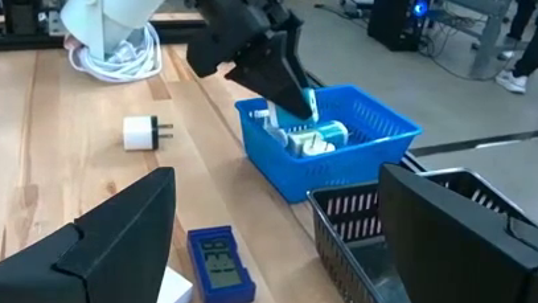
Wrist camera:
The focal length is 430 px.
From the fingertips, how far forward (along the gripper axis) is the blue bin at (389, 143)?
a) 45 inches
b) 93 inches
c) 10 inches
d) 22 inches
c)
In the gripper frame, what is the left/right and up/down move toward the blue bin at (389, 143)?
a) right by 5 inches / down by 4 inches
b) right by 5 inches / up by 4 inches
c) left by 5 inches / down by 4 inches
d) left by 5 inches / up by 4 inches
a)
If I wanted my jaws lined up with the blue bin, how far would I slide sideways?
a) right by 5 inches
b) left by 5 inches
a)
